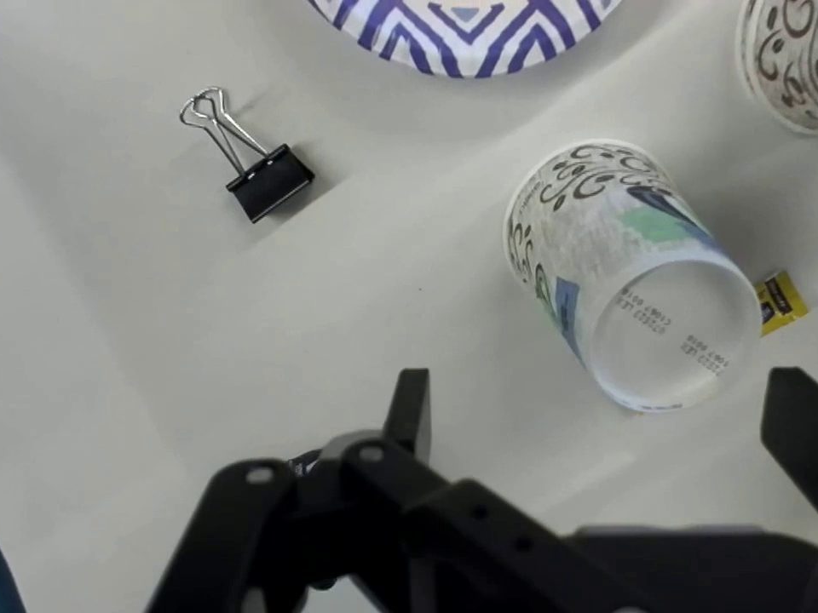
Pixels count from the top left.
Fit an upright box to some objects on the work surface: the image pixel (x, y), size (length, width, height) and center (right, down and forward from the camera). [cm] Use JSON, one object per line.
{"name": "patterned paper cup", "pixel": [633, 283], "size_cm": [7.3, 7.1, 11.2], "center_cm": [8.6, -2.2, 24.8]}
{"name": "black binder clip", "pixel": [260, 189], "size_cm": [5.4, 3.3, 2.0], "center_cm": [-7.0, -6.7, 27.7]}

